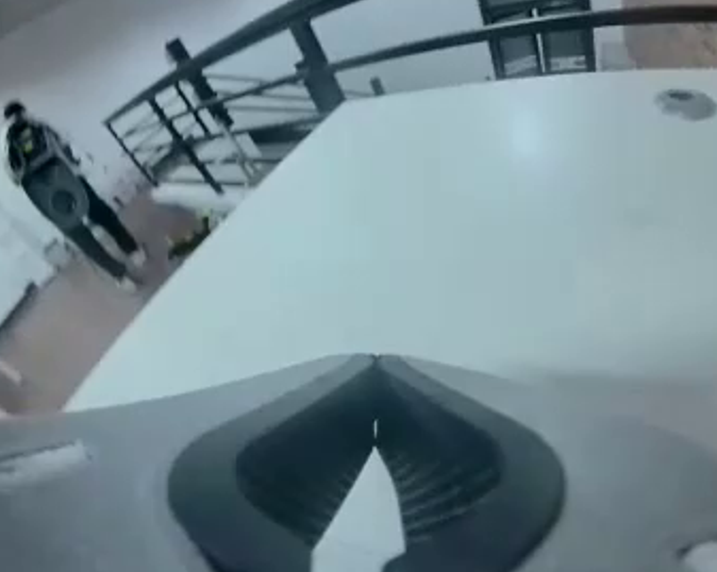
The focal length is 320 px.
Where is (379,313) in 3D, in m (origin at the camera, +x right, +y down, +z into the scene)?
(0.015, 0.020, 0.234)

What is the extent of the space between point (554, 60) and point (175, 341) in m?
7.042

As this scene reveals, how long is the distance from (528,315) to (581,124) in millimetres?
219

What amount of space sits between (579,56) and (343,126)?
21.947ft

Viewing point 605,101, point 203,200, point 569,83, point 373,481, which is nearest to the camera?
point 373,481

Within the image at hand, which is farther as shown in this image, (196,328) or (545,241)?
(196,328)

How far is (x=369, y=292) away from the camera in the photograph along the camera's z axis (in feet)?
0.816

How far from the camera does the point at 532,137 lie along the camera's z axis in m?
0.271

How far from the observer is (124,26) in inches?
109.10

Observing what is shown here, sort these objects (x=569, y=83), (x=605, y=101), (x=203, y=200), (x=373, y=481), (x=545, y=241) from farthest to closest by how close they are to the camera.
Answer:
(x=203, y=200) → (x=569, y=83) → (x=605, y=101) → (x=545, y=241) → (x=373, y=481)

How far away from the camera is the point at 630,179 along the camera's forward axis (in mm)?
195

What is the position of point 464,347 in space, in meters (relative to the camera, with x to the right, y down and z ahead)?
(0.063, 0.039, 0.194)

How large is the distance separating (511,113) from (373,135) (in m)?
0.184

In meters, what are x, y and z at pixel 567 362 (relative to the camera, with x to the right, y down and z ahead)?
(0.112, 0.047, 0.162)

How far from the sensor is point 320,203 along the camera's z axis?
1.131ft

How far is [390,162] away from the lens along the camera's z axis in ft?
1.128

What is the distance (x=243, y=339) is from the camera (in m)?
0.268

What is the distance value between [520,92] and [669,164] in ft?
0.708

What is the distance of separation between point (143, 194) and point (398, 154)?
4.382 metres

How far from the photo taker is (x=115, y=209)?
3.590 meters

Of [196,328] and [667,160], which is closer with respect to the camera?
[667,160]

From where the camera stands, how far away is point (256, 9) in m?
3.994

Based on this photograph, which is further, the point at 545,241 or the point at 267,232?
the point at 267,232
